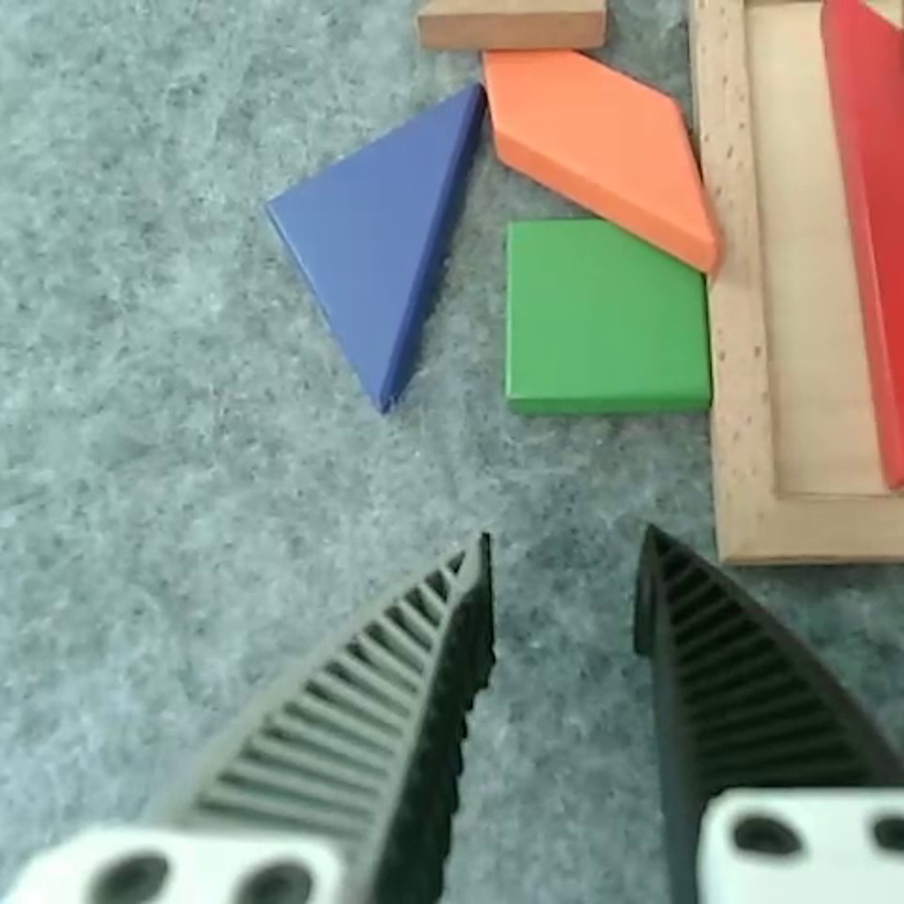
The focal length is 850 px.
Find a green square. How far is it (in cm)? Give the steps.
Location: (605, 315)
Edges: (505, 316), (707, 316)
Size in the image = 707 - 505 = 202 px
Actual size ≈ 3.4 cm
Depth = focal length × actual size / size in the image = 850 × 3.4 / 202 = 14.3 cm
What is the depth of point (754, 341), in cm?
14.2
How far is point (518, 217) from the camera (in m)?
0.157
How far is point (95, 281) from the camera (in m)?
0.159
